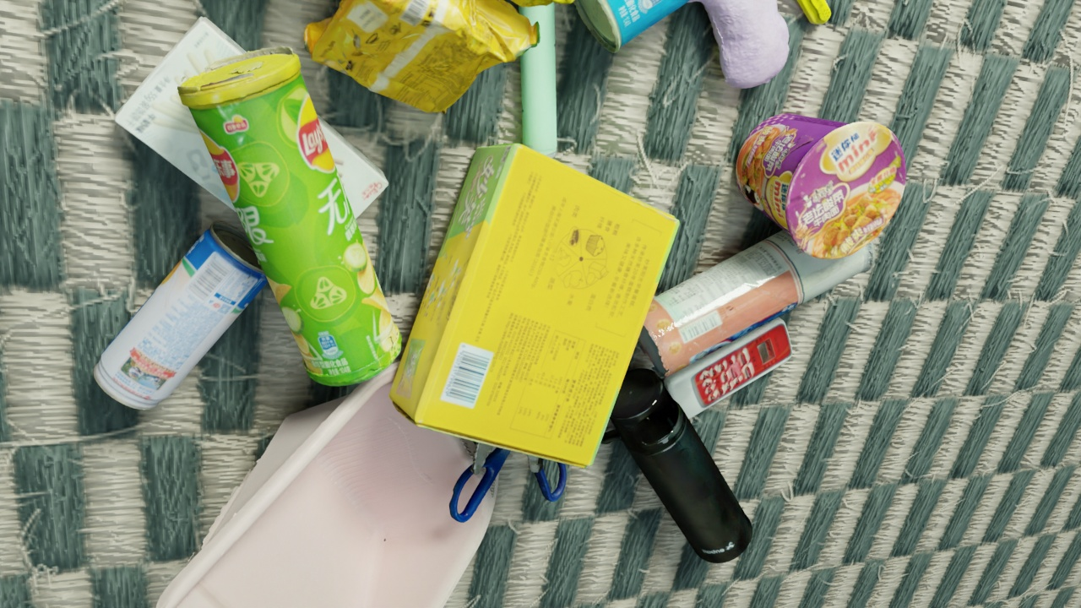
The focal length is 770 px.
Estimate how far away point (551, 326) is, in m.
0.56
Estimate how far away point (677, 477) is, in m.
0.74
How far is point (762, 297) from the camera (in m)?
0.66
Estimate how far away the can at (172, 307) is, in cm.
54.0
